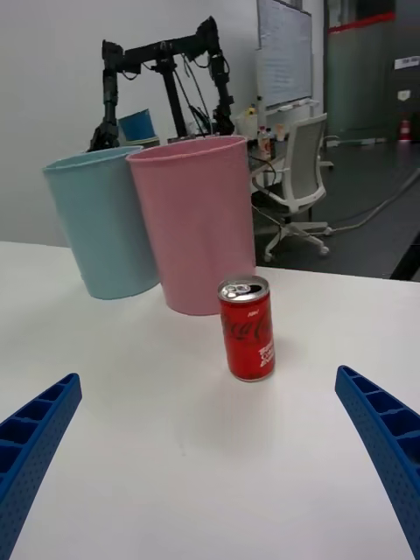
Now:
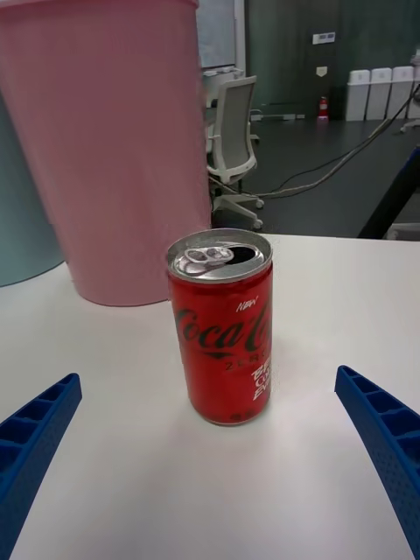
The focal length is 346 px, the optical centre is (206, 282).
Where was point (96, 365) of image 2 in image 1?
[178, 346]
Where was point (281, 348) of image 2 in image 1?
[287, 345]
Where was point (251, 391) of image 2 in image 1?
[259, 361]
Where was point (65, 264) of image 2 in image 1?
[159, 284]
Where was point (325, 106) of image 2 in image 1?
[406, 130]
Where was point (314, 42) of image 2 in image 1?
[396, 67]
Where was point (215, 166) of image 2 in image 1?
[284, 197]
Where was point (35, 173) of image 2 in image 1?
[150, 234]
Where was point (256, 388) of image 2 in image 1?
[262, 360]
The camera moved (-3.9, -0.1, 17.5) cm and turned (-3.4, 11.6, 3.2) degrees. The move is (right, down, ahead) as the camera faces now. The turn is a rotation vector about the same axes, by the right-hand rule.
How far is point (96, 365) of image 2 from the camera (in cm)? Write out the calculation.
In image 1: (178, 346)
Lens distortion: small
With the camera's turn undone = (178, 346) rotated by (3.4, -11.6, -3.2) degrees = (109, 330)
Parallax in y = 330 - 365 = -35 px
Pixels from centre = 330 - 282 = 48 px
Depth = (focal length × move down - pixels from centre × move ahead) / parallax = (346 × (-0.1) - 48 × 17.5) / (-35) = (-34.6 - 840) / (-35) = -874.6 / (-35) = 25.0 cm
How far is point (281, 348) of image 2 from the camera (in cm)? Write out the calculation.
In image 1: (287, 345)
Lens distortion: small
With the camera's turn undone = (287, 345) rotated by (3.4, -11.6, -3.2) degrees = (218, 320)
Parallax in x = 218 - 281 = -63 px
Pixels from centre = 218 - 206 = 12 px
Depth = (focal length × move right - pixels from centre × move ahead) / parallax = (346 × (-3.9) - 12 × 17.5) / (-63) = (-1349.4 - 210) / (-63) = -1559.4 / (-63) = 24.8 cm
